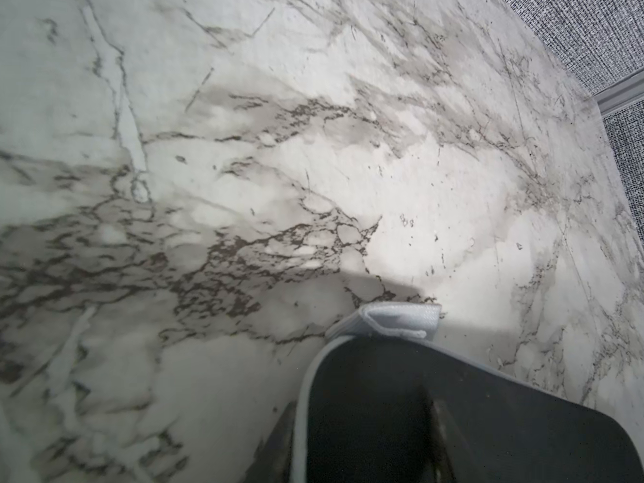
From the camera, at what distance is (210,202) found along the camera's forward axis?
0.107 metres

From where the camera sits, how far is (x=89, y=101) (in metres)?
0.095

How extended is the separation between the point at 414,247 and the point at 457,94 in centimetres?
13.4

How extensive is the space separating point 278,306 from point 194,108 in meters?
0.067

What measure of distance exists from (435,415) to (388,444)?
0.55 inches

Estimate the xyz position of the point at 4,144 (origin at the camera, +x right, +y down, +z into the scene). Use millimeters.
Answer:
(-73, -21, 83)

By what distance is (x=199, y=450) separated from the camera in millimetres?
90

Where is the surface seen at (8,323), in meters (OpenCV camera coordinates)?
(-0.066, 0.016, 0.077)

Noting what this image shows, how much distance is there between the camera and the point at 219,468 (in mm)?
92

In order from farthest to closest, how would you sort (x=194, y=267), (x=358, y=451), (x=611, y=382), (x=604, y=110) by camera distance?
(x=604, y=110), (x=611, y=382), (x=194, y=267), (x=358, y=451)

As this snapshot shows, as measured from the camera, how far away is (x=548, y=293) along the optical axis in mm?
234

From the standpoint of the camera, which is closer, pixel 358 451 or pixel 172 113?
pixel 358 451

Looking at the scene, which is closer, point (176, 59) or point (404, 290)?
point (176, 59)

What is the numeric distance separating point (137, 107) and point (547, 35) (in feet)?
1.866

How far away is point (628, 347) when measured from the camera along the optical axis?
31.6cm

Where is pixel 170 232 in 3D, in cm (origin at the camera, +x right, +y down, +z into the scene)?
(-4.3, -0.2, 9.8)

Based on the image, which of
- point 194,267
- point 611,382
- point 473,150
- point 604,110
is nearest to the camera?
point 194,267

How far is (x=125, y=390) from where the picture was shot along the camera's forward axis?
0.279ft

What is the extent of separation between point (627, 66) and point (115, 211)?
0.783m

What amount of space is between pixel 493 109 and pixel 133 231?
0.271 metres

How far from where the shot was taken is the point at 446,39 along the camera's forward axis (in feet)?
0.768

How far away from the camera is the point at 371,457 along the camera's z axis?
0.080m

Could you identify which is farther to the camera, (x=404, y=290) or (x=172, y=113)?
(x=404, y=290)
